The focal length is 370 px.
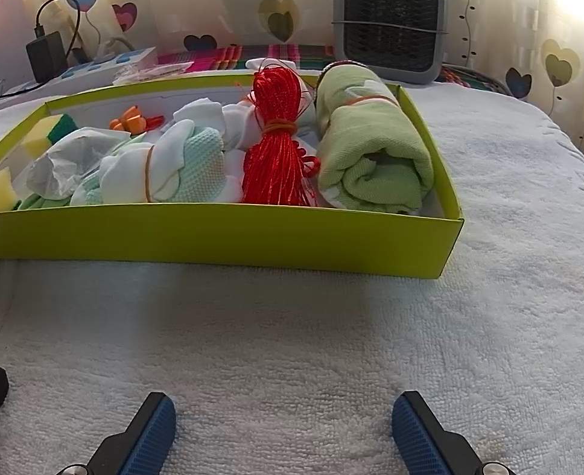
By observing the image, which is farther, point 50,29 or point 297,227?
point 50,29

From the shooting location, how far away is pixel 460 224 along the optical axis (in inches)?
5.07

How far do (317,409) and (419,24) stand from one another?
0.366 m

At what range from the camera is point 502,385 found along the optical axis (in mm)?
114

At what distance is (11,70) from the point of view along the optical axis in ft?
1.501

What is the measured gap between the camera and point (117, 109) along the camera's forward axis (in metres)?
0.251

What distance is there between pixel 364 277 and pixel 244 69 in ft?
1.113

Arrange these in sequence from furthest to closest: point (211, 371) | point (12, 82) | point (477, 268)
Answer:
point (12, 82), point (477, 268), point (211, 371)

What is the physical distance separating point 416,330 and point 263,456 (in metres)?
0.074

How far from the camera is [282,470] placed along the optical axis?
96 millimetres

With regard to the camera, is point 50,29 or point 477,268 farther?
point 50,29

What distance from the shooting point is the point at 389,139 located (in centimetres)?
14.8

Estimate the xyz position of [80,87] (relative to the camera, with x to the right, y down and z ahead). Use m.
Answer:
(-0.263, -0.205, 0.393)

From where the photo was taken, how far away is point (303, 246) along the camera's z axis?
14.2 cm

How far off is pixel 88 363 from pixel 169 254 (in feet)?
0.184

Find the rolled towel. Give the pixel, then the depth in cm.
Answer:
[374,153], 15.7 cm

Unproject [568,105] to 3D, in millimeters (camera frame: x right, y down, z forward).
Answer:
(448, -241, 460)

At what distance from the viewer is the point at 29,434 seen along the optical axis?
98 mm
